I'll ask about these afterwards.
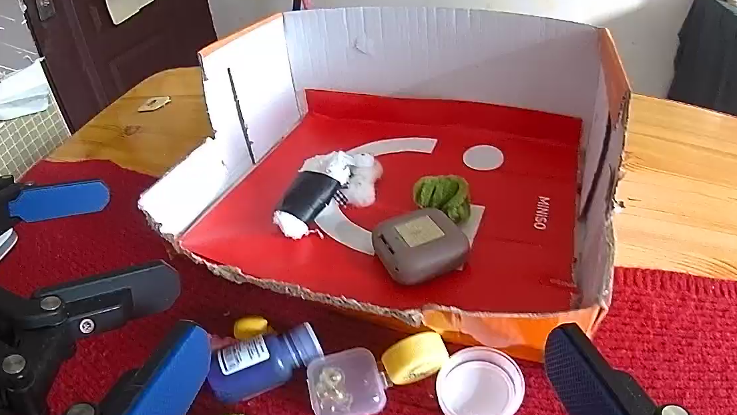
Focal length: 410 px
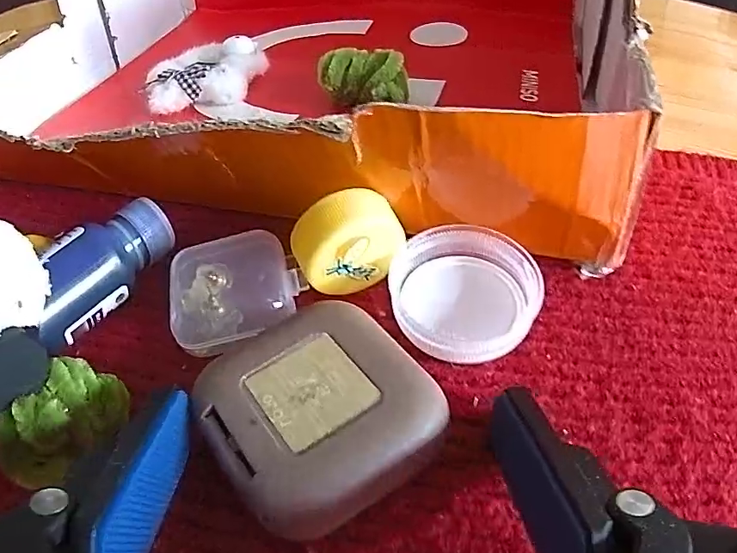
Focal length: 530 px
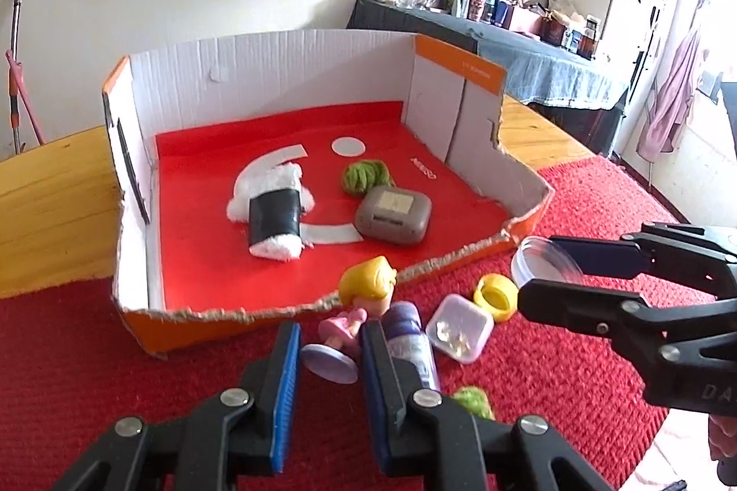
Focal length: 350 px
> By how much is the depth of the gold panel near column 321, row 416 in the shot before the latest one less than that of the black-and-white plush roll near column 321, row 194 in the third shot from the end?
159 mm
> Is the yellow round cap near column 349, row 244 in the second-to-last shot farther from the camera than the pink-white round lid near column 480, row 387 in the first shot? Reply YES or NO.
NO
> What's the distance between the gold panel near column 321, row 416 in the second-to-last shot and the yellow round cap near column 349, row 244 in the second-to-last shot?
~47 mm
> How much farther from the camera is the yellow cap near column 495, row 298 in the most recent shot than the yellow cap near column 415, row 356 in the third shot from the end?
40 mm
